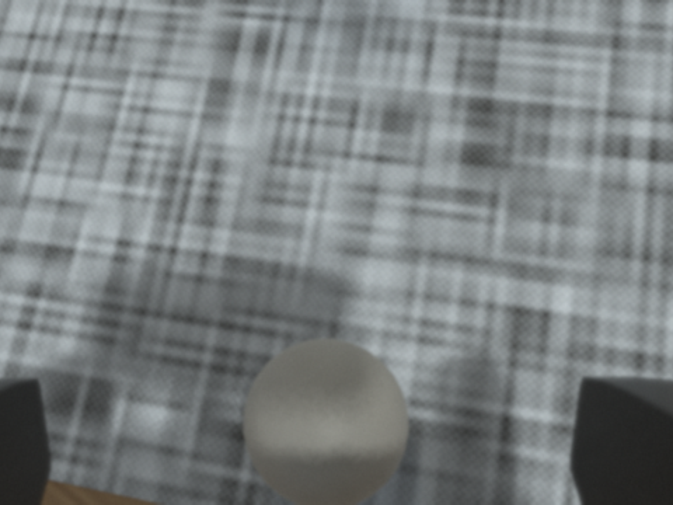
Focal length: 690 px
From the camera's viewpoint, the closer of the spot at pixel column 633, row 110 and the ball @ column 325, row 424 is the ball @ column 325, row 424.
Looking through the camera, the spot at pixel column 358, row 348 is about 166 millimeters away.
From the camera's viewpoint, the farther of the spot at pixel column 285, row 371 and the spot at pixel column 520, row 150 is the spot at pixel column 520, row 150.
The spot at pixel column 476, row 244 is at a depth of 197 millimeters.
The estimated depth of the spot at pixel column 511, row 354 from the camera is 188 millimeters.
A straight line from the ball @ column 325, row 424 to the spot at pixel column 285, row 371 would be 16 millimeters long.
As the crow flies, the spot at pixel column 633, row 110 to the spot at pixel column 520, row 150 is 34 millimeters.
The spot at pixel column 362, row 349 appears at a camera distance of 166 millimeters.
